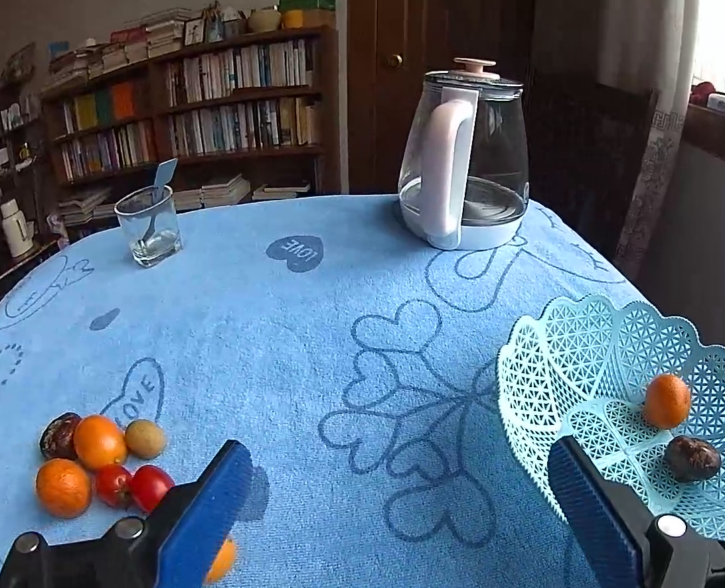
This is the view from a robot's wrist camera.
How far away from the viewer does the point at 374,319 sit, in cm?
33.3cm
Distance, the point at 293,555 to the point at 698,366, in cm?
31.0cm
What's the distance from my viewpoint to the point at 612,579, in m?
0.058m
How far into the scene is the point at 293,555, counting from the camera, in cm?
18.0cm
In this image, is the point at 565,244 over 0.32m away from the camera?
Yes
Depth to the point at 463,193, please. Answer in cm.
39.3cm
